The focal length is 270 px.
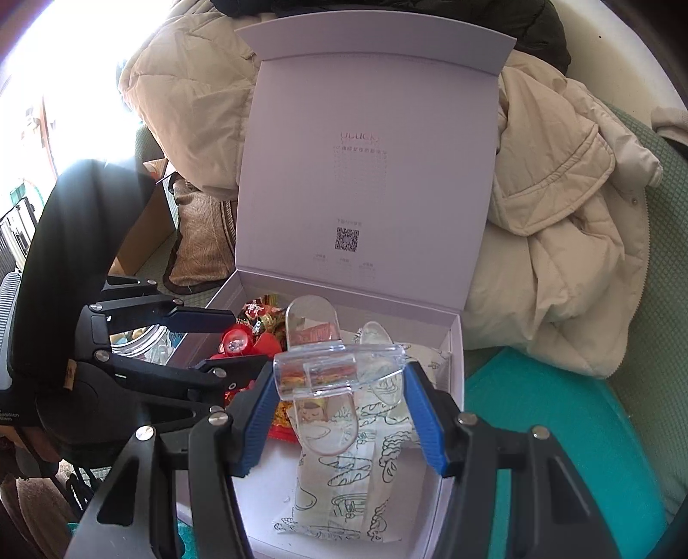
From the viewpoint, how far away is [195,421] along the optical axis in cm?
8.6

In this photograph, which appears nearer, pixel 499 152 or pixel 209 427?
pixel 209 427

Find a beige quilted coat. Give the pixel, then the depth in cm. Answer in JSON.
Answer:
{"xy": [559, 241], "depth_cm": 18.6}

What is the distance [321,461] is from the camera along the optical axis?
5.26 inches

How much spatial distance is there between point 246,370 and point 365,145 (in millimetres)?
186

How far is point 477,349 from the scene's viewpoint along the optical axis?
255mm

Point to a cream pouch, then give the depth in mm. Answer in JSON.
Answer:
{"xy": [344, 486], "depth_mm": 125}

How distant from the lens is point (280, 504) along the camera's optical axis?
0.150m

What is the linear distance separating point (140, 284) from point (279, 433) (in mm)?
148

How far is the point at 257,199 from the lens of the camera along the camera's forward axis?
0.224 metres

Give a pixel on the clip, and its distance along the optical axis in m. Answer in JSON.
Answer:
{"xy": [335, 370], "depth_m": 0.108}

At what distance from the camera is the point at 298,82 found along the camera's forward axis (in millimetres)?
178

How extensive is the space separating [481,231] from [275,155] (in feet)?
0.616

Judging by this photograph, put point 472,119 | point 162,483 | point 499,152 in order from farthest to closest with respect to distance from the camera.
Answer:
point 499,152 → point 472,119 → point 162,483

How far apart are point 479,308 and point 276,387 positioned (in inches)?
7.33

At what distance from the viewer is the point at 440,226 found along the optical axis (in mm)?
196

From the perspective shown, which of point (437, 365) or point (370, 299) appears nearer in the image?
point (437, 365)

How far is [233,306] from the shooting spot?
0.842 ft

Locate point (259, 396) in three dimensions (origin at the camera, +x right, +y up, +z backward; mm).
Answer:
(-29, -35, -87)

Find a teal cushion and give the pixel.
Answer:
(599, 444)

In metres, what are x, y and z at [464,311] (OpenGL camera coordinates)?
(0.110, -0.013, -0.218)
